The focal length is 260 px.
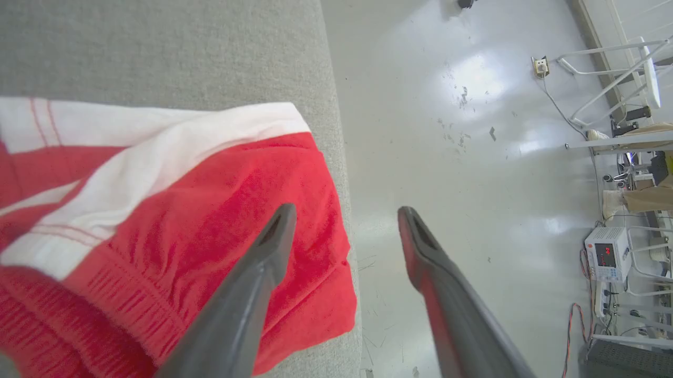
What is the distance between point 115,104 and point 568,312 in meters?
1.91

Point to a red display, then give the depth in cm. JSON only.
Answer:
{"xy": [604, 254], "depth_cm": 147.3}

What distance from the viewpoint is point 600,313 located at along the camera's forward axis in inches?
59.92

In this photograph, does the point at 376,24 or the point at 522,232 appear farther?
the point at 522,232

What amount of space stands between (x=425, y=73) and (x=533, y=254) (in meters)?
0.97

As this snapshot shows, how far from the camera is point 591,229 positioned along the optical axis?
157.4cm

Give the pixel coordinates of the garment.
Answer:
(158,199)

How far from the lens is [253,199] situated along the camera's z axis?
157 millimetres

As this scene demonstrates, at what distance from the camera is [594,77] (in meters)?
1.90

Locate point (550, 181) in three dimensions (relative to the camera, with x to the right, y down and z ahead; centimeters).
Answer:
(112.6, -3.0, 134.7)

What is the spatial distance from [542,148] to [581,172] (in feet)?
1.74

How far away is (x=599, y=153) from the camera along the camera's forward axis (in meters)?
1.75

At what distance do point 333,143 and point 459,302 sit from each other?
16.7cm

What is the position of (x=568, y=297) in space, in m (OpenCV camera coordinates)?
(1.226, 0.584, 1.333)

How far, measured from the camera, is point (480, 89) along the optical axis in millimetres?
1106

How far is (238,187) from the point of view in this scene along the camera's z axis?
155 mm

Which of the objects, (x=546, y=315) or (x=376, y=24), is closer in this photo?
(x=376, y=24)

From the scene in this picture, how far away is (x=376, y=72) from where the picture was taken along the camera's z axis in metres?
0.82

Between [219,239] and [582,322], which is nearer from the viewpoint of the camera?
[219,239]
